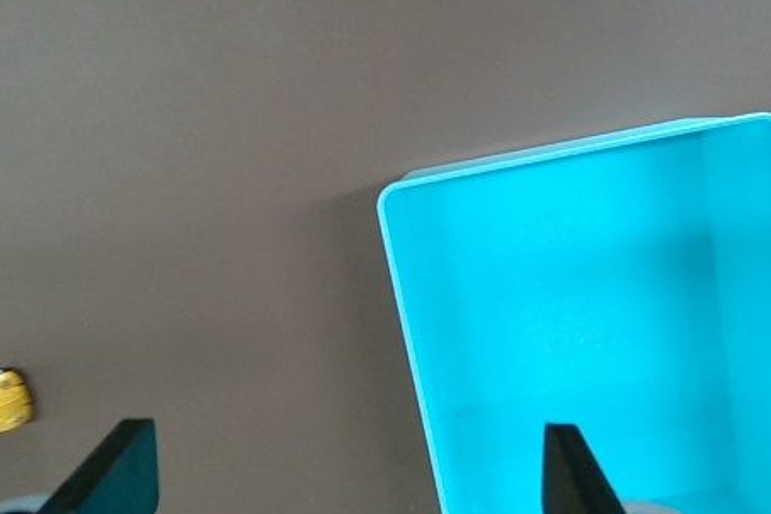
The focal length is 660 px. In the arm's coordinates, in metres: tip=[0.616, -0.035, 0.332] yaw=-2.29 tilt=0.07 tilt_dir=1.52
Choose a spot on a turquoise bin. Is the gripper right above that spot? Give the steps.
Turquoise bin: at (599, 349)
Going straight down, the gripper lands at: (402, 216)
Error right in the image ≈ 0.149 m
Error up in the image ≈ -0.114 m
Image right, in the arm's axes = (cos(yaw), sin(yaw)) = (cos(-2.29), sin(-2.29)) = (-0.659, -0.752)
Image up, in the arm's axes = (-sin(yaw), cos(yaw)) = (0.752, -0.659)
Move = error right × image right + error up × image up = 0.149 × (-0.659, -0.752) + (-0.114) × (0.752, -0.659) = (-0.184, -0.037) m
Goal = tip + move = (0.616, -0.035) + (-0.184, -0.037) = (0.432, -0.072) m
Distance to move = √((-0.184)² + (-0.037)²) = 0.188 m
Lined up (within 0.02 m)? 0.188 ≥ 0.02, so no
